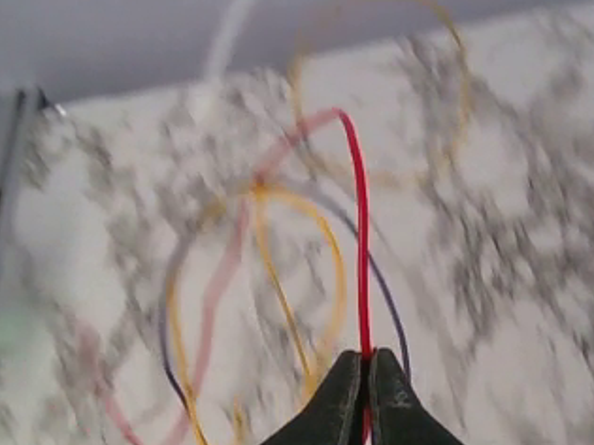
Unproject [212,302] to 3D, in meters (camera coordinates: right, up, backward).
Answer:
(-0.053, -0.051, -0.474)

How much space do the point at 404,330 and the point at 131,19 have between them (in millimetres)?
418

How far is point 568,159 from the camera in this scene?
516mm

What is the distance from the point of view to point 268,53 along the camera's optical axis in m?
0.728

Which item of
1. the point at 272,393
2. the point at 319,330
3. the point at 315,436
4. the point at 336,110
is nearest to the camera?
the point at 315,436

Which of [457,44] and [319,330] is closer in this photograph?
[319,330]

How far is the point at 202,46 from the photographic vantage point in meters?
0.717

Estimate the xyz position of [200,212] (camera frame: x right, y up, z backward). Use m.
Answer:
(-0.068, 0.007, -0.546)

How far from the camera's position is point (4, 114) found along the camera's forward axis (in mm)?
703

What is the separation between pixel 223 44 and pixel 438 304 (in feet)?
1.265

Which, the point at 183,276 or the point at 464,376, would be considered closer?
the point at 464,376

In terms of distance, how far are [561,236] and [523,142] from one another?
10.5 cm

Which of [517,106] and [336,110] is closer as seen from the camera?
[517,106]

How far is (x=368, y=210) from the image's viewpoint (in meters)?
0.514

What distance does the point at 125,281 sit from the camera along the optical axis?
504 mm

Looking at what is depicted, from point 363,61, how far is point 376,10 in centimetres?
7.4

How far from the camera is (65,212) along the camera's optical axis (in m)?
0.575

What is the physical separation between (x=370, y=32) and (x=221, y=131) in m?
0.200

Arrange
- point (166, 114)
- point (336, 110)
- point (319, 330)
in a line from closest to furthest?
point (319, 330), point (336, 110), point (166, 114)

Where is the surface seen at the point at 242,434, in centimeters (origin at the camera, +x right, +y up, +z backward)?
(-2.9, -11.4, -39.5)

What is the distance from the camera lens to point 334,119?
0.605 m

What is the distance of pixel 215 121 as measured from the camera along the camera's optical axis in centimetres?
63.4

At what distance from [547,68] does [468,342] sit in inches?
11.73
